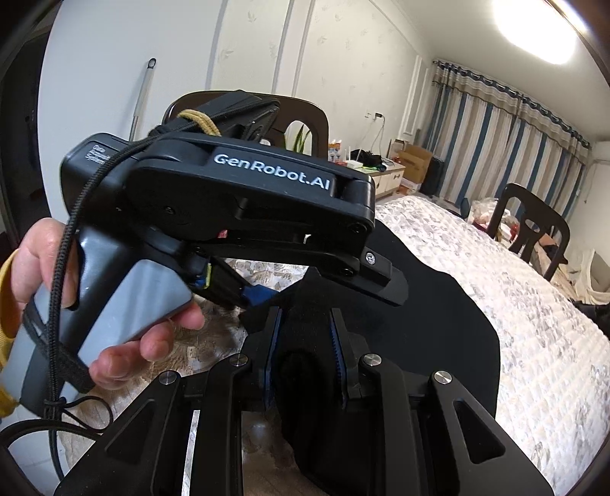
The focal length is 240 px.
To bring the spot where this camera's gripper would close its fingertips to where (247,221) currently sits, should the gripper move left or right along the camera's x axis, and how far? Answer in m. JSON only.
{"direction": "left", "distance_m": 0.019}

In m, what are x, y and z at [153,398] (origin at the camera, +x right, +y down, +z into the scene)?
(-0.048, 0.045, 0.054)

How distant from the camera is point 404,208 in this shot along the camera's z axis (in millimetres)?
441

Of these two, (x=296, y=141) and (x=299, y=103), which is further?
(x=296, y=141)

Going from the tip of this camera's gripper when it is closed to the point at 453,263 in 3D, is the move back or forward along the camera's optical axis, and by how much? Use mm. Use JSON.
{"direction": "forward", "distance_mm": 174}

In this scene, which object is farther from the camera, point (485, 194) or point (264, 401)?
point (485, 194)

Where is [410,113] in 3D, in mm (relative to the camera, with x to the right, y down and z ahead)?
(1525, -2027, 2616)

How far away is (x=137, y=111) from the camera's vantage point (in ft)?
2.171

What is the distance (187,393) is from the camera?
6.4 cm

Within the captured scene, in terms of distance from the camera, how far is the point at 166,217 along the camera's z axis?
7.5 cm

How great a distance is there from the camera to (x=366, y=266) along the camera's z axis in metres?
0.101

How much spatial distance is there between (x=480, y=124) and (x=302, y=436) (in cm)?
413.9

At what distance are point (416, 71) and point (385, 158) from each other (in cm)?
143.2

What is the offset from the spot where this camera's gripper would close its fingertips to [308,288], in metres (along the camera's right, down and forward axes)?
(0.003, -0.015, 0.031)

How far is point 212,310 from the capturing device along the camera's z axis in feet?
0.572

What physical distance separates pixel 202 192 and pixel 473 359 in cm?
21.9

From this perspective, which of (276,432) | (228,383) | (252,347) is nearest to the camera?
(228,383)

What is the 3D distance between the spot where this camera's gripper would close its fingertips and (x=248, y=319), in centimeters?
5.2

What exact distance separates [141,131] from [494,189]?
4159mm

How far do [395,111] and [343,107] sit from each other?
1.165 meters

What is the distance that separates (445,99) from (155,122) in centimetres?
393.0

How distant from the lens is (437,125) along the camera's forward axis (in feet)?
9.431

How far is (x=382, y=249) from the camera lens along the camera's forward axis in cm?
21.3

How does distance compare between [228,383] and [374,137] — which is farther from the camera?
[374,137]

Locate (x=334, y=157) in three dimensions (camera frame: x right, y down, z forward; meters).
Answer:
(0.232, -0.734, 1.623)

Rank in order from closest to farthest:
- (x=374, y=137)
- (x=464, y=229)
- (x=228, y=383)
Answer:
(x=228, y=383)
(x=464, y=229)
(x=374, y=137)

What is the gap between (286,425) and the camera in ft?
0.338
